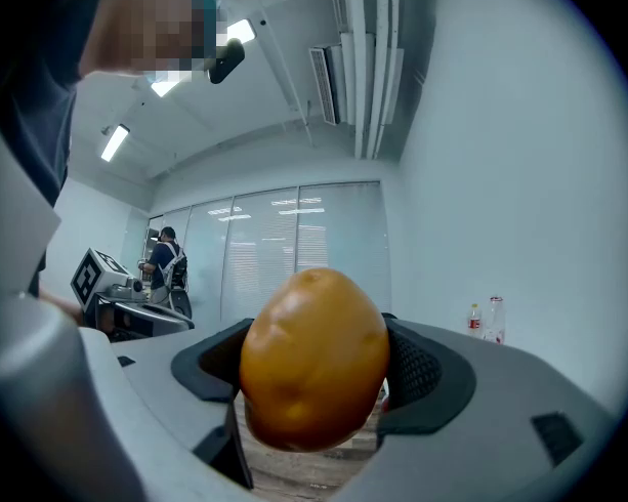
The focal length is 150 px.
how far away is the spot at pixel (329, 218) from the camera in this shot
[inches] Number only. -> 76.7
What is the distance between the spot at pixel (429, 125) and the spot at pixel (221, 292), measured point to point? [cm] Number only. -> 314.5
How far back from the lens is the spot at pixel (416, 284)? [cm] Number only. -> 144.7
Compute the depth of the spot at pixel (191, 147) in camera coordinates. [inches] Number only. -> 88.8
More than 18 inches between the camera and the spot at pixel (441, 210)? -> yes
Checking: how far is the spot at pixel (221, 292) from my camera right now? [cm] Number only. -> 210.0
